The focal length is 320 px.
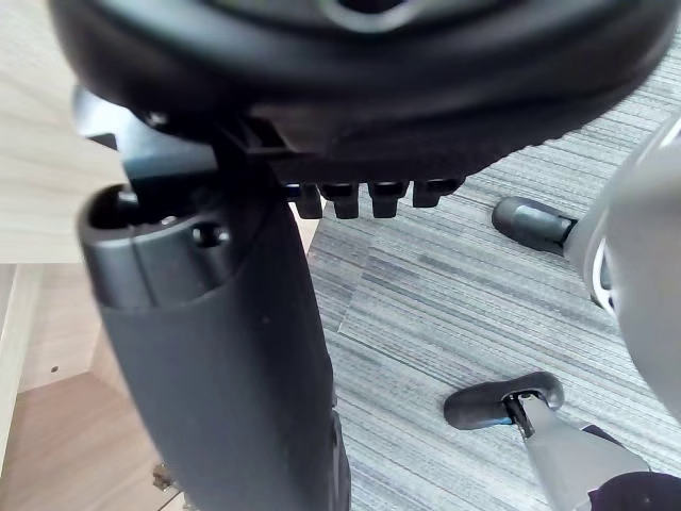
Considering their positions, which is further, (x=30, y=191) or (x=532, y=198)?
(x=532, y=198)

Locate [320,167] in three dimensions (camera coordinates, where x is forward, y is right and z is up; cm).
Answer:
(7.3, -0.6, 2.1)

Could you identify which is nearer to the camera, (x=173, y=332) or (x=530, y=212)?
(x=173, y=332)

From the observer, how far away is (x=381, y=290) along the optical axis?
61.3cm

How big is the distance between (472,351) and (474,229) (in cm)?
21.8

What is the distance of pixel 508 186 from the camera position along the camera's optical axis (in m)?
0.556

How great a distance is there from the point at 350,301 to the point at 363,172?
1.841ft

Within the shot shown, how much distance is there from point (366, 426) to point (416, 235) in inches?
14.92

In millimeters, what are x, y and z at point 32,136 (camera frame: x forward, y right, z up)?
(196, -195, 76)

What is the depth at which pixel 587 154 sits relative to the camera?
0.527 meters

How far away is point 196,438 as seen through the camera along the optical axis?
6.2 cm

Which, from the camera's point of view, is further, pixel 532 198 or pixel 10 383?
pixel 532 198

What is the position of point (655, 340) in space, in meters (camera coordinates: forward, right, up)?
(0.210, 0.204, -0.053)

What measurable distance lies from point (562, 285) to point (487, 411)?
245 mm

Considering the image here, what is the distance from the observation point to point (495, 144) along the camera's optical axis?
0.062 metres

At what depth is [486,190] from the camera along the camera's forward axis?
0.564m

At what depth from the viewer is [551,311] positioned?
1.780ft

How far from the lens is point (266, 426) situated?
0.065m

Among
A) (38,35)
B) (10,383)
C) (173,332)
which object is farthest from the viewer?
(10,383)

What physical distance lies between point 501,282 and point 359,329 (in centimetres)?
27.1

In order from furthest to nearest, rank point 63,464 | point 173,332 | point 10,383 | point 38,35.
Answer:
point 63,464, point 10,383, point 38,35, point 173,332

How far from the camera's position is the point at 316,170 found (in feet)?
0.246

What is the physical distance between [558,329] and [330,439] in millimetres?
582
